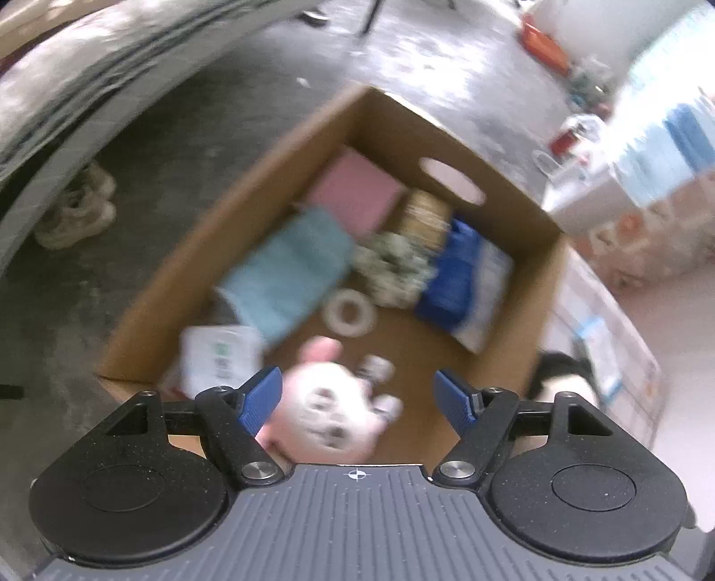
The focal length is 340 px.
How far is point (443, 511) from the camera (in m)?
0.047
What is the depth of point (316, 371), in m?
0.271
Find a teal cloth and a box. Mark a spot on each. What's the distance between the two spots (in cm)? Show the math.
Teal cloth: pixel (286, 277), depth ≈ 31.2 cm
Box: pixel (366, 119), depth ≈ 33.8 cm
Offset in the image plane ≈ 19.4 cm
Depth offset = 33.8 - 31.2 = 2.6 cm
Distance = √(offset in the image plane² + depth offset²) = √(19.4² + 2.6²) = 19.6 cm
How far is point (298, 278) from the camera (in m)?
0.316
